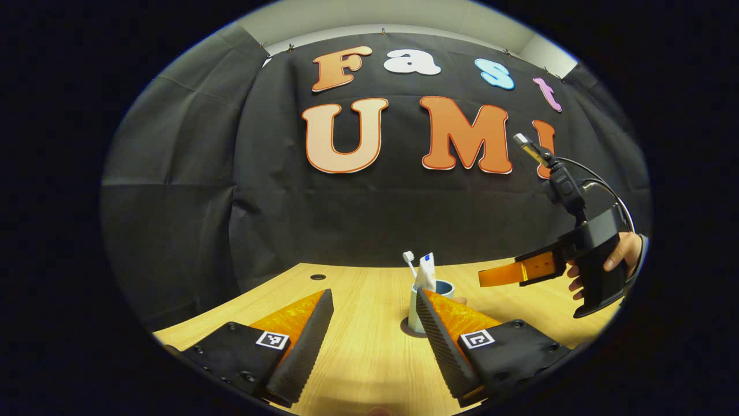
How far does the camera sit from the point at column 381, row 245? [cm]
66 centimeters from the camera.
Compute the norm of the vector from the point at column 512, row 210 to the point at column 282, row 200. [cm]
Around 91 centimeters.
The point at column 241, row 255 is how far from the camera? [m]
About 0.54 meters from the camera.
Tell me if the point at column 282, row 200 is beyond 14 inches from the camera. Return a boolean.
True
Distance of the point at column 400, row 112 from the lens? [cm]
56 centimeters or so.
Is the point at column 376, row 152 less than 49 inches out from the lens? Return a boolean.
True
